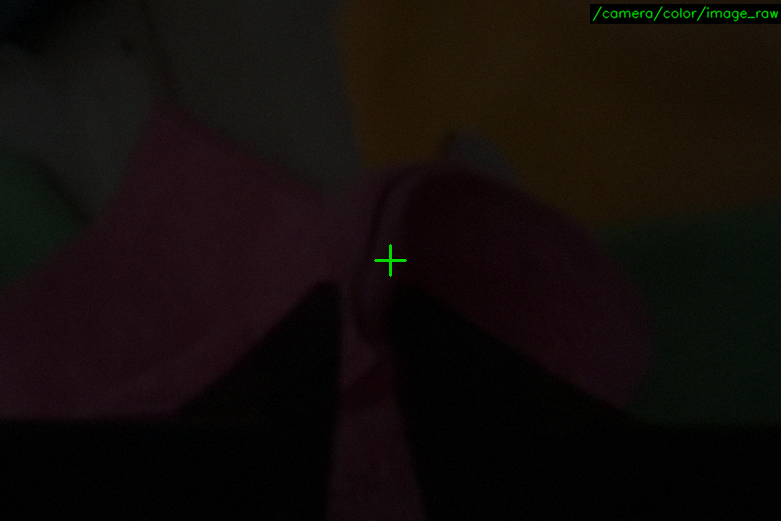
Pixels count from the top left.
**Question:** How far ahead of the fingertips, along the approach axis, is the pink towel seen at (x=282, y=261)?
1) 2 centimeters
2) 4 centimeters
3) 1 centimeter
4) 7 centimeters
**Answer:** 4) 7 centimeters

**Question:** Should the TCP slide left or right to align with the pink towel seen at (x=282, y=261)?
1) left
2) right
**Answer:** 1) left

